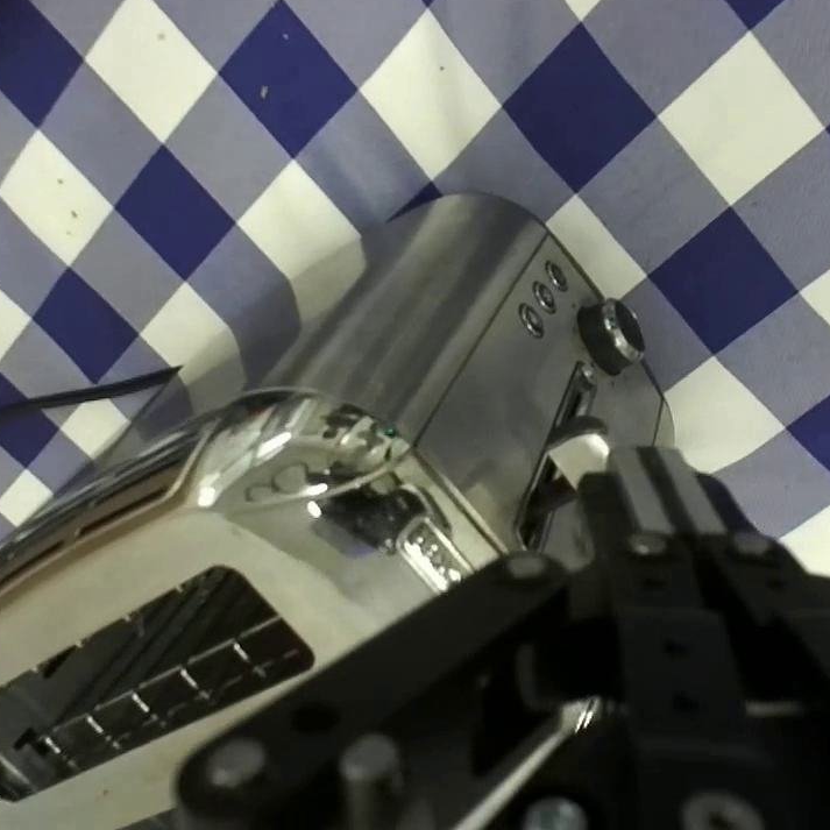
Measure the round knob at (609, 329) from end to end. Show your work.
Actual span ~ 2.5 cm
Edges: (596, 304), (628, 366)
Span in pixels = sqrt((628 - 596)**2 + (366 - 304)**2) = 70 px
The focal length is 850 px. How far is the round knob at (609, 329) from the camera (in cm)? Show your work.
Distance from the camera = focal length * actual span / span in pixels = 850 * 2.5 / 70 = 30.4 cm
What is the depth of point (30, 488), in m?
0.479
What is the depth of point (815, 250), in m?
0.329
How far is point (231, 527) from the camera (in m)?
0.195
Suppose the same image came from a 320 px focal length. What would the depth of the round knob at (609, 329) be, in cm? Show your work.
Distance from the camera = focal length * actual span / span in pixels = 320 * 2.5 / 70 = 11.4 cm
